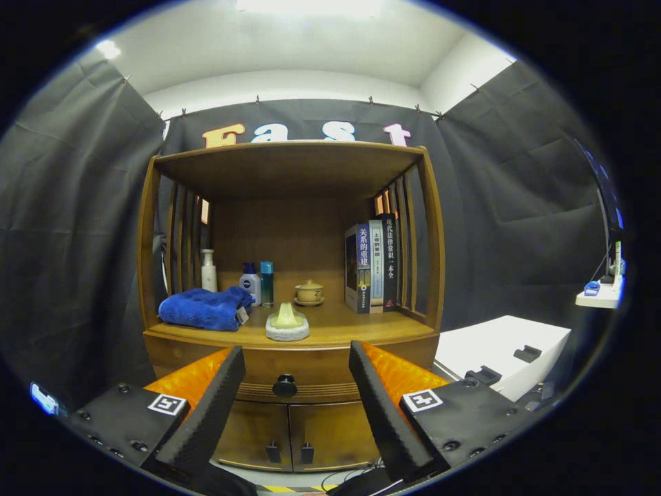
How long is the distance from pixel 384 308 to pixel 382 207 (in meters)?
0.362

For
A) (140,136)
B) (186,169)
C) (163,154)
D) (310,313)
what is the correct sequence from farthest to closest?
(163,154) > (140,136) > (310,313) > (186,169)

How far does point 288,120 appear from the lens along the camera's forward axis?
4.124 ft

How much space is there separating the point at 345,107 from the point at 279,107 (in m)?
0.465

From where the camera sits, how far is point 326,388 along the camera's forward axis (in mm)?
319

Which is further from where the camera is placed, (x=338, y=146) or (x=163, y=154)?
(x=163, y=154)

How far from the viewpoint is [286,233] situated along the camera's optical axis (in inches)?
28.02

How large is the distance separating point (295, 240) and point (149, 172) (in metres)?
0.489

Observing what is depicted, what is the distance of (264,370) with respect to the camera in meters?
0.311

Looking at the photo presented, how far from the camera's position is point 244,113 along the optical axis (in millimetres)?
1243

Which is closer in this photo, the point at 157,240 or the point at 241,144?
the point at 241,144

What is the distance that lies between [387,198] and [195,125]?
1.536 m

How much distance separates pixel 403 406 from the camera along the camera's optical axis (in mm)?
63

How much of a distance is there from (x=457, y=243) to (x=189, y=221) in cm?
133.5

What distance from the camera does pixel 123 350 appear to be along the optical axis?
646mm

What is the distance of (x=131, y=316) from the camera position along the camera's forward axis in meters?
0.772

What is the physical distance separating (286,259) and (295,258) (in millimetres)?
27

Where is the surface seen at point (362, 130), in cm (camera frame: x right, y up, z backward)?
(24.0, 88.8, -129.6)

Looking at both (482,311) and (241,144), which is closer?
(241,144)

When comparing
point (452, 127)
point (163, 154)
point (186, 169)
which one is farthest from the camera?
point (452, 127)

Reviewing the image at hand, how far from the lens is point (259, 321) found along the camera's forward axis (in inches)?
17.89

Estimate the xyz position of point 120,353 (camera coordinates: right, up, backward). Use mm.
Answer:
(-1017, -603, -611)

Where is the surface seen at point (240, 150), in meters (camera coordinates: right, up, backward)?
(-0.163, 0.216, -0.368)
